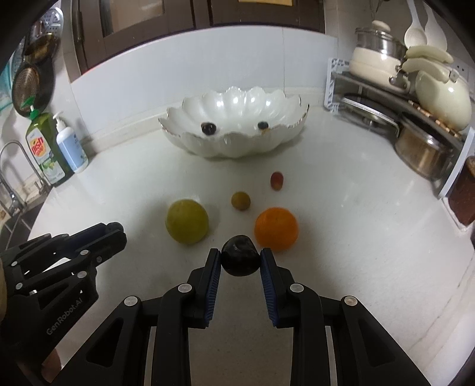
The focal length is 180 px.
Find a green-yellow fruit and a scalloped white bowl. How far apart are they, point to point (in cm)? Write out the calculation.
Green-yellow fruit: at (187, 219), depth: about 17.6 cm
Scalloped white bowl: at (236, 111), depth: about 41.2 cm
Gap across the image: about 24.7 cm
Depth gap = 41.2 - 17.6 = 23.6 cm
Distance = sqrt(gap across the image^2 + depth gap^2) = sqrt(24.7^2 + 23.6^2) = 34.2 cm
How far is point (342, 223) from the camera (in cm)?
20.1
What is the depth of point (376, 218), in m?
0.198
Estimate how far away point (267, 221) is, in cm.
17.3
